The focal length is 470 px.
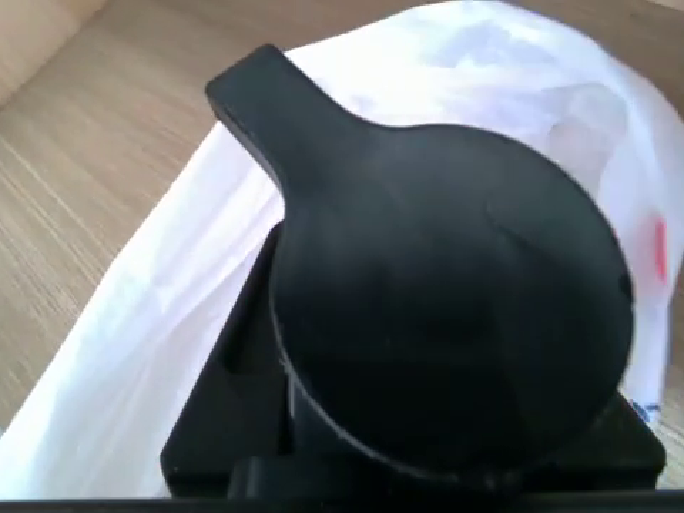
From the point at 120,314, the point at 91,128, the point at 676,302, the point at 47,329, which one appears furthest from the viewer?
the point at 91,128

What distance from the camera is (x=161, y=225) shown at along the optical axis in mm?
192

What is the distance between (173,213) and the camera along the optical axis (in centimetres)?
19.3

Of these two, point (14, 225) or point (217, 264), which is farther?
point (14, 225)

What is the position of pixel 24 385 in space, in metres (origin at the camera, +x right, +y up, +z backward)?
(-0.212, -0.086, -0.307)

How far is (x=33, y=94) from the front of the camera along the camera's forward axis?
439 mm

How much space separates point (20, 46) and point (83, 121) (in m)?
0.094

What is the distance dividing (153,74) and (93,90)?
6.2 centimetres

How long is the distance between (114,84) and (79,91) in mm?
40

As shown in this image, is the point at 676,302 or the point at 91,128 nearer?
the point at 676,302

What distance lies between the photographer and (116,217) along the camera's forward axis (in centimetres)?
34.9

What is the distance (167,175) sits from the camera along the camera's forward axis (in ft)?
1.156

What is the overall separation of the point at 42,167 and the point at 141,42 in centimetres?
14.8

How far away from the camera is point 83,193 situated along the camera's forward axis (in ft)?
1.209

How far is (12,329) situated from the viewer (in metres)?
0.329

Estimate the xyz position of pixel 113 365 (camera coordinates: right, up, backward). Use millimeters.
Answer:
(-96, -46, -194)

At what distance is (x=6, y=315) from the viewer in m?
0.336
